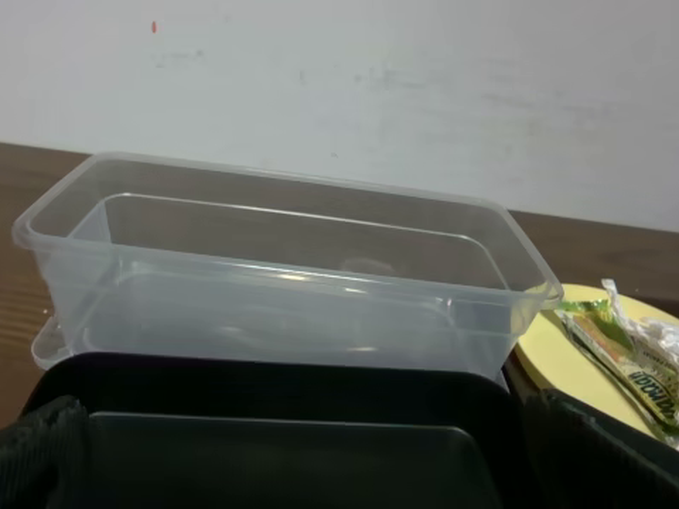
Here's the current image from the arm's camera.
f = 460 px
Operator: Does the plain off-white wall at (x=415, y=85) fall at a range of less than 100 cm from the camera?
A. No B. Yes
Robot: B.
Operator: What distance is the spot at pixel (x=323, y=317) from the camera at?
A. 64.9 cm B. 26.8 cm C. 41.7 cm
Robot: B.
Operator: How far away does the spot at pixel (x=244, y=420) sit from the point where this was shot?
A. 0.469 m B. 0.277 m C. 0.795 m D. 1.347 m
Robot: B.
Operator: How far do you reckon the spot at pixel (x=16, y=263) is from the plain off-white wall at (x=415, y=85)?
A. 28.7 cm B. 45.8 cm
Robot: B.
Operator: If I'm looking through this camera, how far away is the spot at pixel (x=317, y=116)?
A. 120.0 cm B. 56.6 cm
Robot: B.
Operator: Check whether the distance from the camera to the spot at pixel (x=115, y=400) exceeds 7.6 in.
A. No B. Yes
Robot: B.
